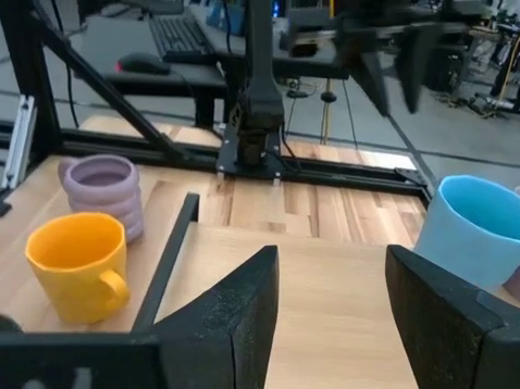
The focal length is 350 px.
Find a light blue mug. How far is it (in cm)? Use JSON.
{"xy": [483, 233], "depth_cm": 25.9}
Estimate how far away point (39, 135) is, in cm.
60.4
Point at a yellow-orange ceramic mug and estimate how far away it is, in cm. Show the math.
Location: (77, 245)
Edge pixels: (73, 214), (81, 323)
Size in the image = sqrt((81 - 73)^2 + (323 - 214)^2) = 109 px
Real size: about 11.9 cm
Distance from the camera = focal length * real size / size in the image = 350 * 11.9 / 109 = 38.2 cm
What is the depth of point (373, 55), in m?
0.316
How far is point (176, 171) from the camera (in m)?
0.666
